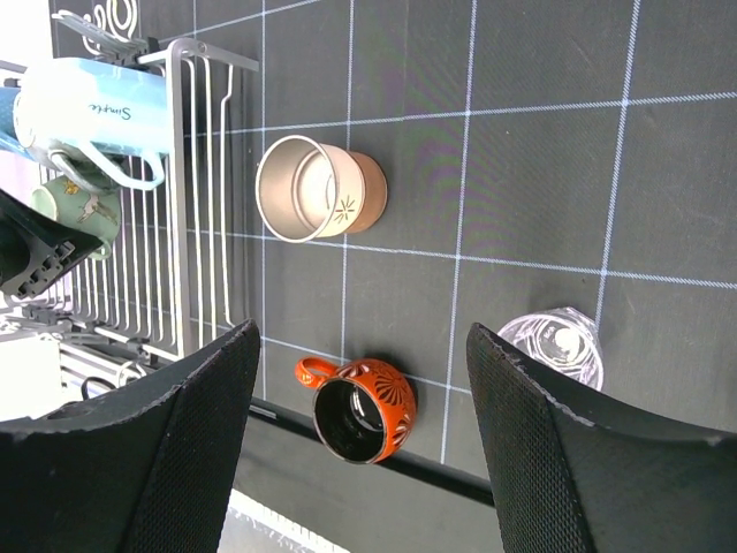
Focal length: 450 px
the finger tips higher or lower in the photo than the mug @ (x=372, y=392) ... Higher
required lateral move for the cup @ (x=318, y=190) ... Left
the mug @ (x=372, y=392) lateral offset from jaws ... 0.4 centimeters right
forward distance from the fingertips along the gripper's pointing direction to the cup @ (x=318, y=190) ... 23.1 centimeters
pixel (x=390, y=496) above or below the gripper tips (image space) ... Below
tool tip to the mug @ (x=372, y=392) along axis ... 7.2 centimeters
